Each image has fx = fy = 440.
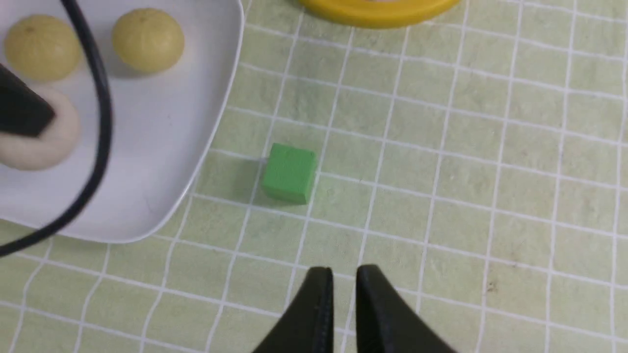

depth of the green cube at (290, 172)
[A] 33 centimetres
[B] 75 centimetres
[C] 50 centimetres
A
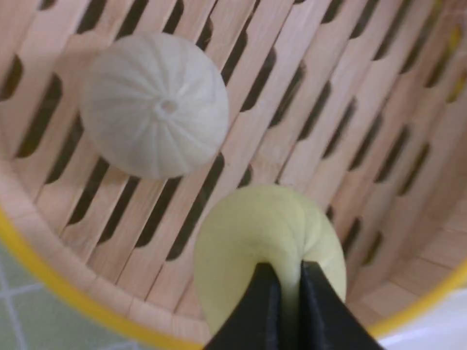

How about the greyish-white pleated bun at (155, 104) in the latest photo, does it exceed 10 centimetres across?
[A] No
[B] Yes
A
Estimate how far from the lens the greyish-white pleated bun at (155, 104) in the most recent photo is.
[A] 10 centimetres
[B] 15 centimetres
B
